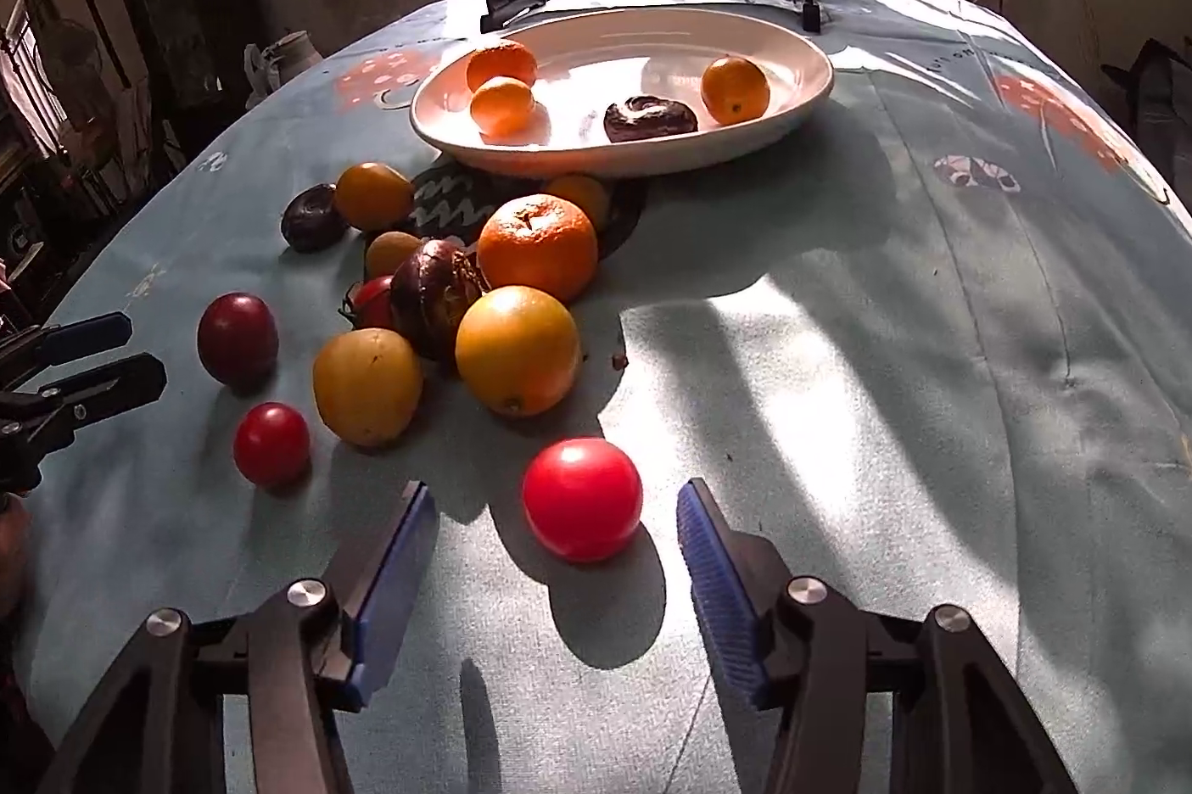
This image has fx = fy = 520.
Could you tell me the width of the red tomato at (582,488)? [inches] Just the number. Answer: 1.1
